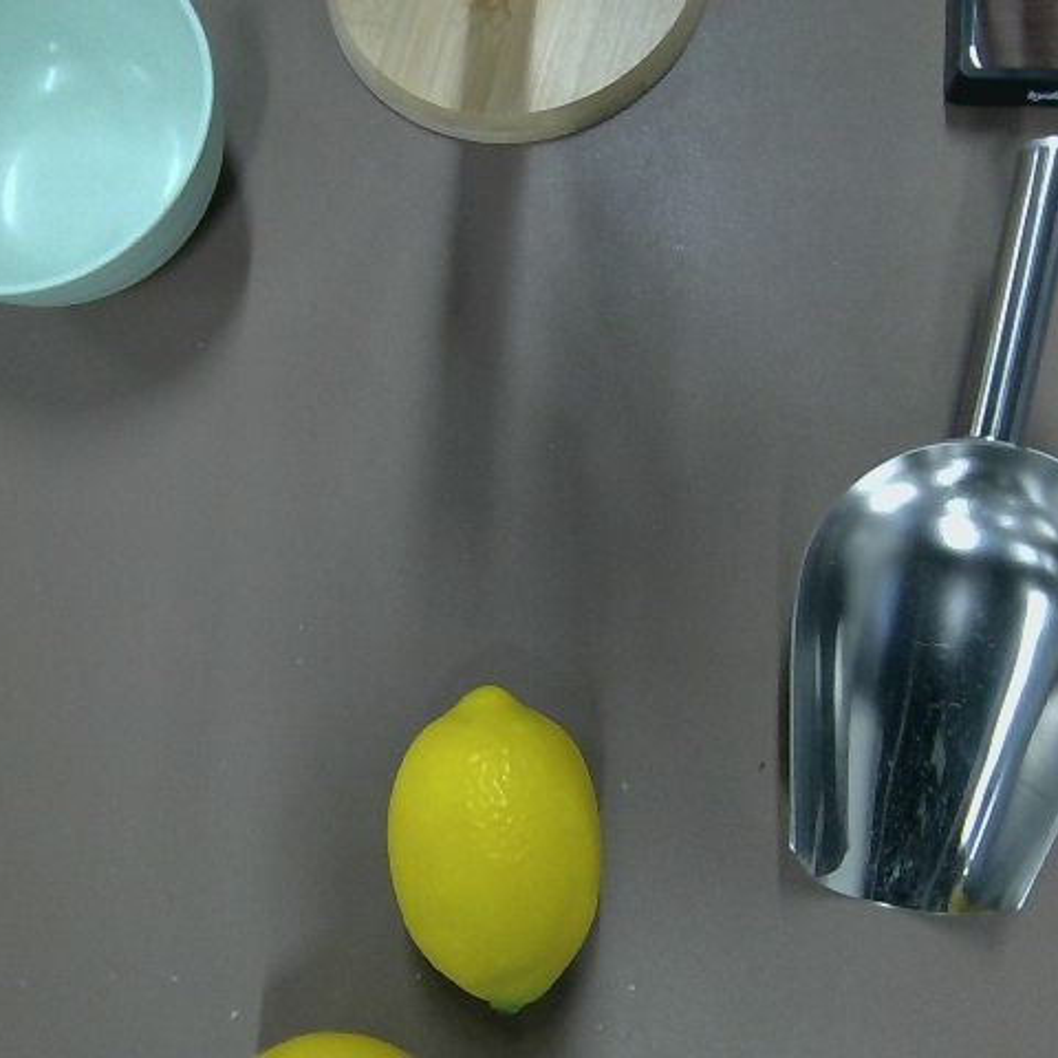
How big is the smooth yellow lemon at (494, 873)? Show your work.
Actual size ≈ 9.1 cm
Edges: (494, 688), (494, 1006)
Size in the image = 1006 − 688 = 318 px
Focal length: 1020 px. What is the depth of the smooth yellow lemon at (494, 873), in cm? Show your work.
Distance from the camera = focal length × actual size ÷ size in the image = 1020 × 9.1 ÷ 318 = 29.2 cm
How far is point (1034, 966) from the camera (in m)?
0.319
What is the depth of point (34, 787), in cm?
36.7
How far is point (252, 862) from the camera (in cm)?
35.3
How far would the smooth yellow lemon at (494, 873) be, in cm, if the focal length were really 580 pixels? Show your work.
Distance from the camera = focal length × actual size ÷ size in the image = 580 × 9.1 ÷ 318 = 16.6 cm
